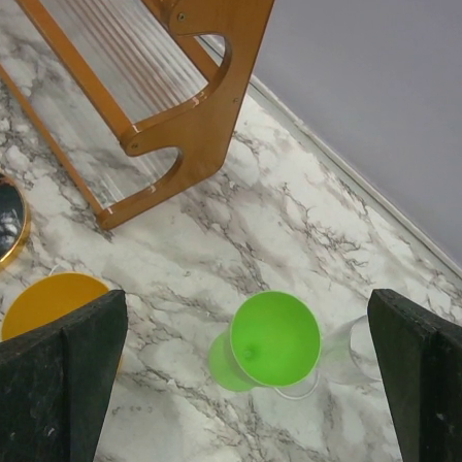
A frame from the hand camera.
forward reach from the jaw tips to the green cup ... 11.3 centimeters
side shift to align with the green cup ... 1.0 centimeters to the right
